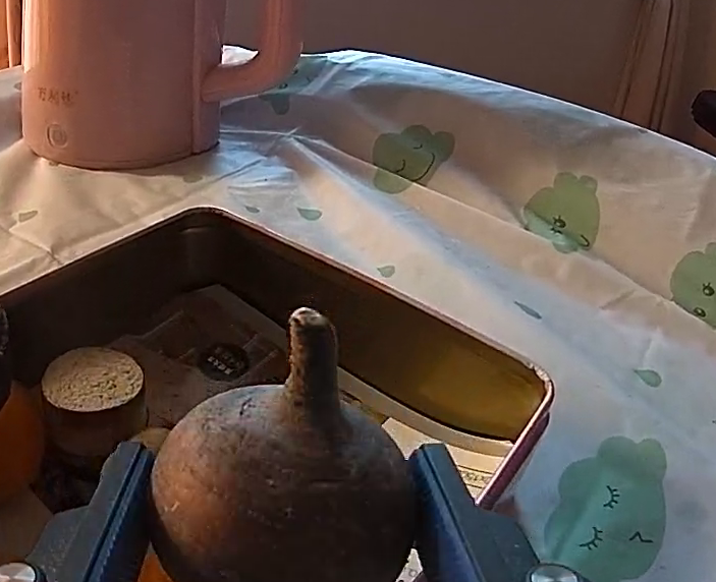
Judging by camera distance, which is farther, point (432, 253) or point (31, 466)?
point (432, 253)

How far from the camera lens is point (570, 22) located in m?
1.762

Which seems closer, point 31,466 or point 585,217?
point 31,466

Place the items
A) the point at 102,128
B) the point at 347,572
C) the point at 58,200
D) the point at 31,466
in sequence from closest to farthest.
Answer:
the point at 347,572
the point at 31,466
the point at 58,200
the point at 102,128

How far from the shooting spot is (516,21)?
5.296 feet

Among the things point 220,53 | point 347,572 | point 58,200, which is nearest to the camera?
point 347,572

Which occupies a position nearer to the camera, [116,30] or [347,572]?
[347,572]

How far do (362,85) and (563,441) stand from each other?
0.266 metres

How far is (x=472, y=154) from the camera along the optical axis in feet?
1.183

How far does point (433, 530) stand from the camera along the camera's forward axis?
0.097 m

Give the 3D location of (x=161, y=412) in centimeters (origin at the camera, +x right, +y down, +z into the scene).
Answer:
(-6.6, 4.2, 20.2)

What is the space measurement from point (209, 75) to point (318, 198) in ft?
0.359

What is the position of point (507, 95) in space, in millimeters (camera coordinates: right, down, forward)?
(97, -123, 375)

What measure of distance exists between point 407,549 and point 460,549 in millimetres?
18

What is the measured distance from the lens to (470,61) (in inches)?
61.98

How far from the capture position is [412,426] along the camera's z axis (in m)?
0.210

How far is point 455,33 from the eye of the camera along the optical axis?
1.493 m

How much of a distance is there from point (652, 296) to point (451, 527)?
249 millimetres

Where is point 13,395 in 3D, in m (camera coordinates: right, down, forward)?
(-0.096, 0.030, 0.156)

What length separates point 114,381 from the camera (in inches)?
6.79

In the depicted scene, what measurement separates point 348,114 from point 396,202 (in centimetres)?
8.3

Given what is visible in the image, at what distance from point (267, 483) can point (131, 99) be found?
31.1 cm

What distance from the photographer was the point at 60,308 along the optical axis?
0.194 meters
